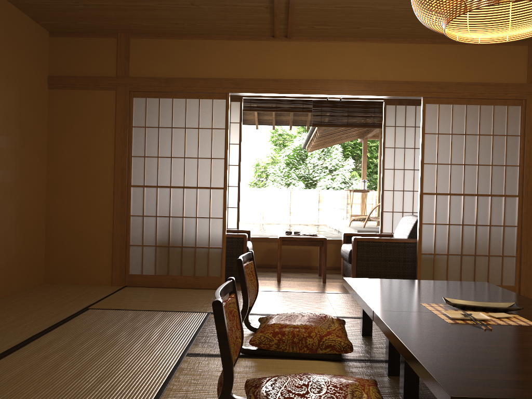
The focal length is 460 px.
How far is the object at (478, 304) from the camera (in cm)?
230.7
